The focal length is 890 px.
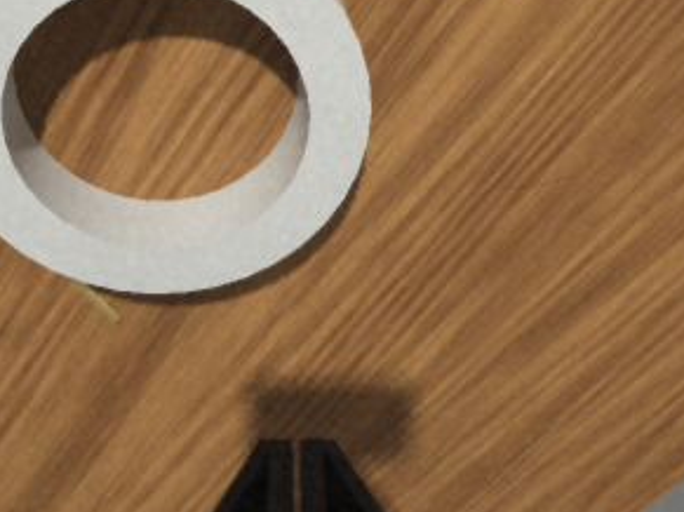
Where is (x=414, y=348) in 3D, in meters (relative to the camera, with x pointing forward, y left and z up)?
(0.317, -0.026, -0.033)

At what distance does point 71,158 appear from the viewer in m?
0.25

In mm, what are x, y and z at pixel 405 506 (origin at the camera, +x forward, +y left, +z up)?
(374, -27, -105)

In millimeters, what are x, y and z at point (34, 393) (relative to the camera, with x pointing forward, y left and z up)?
(301, 106, -47)

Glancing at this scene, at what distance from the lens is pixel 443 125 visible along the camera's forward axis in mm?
262

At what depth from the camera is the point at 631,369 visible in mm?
343

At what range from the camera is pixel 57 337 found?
28.8cm

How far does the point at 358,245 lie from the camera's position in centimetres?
28.5

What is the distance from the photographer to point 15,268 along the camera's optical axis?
0.27 meters

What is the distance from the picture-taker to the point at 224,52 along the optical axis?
237 mm

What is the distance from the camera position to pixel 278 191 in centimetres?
24.2

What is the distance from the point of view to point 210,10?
229 mm

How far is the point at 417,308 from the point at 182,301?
8.0 centimetres
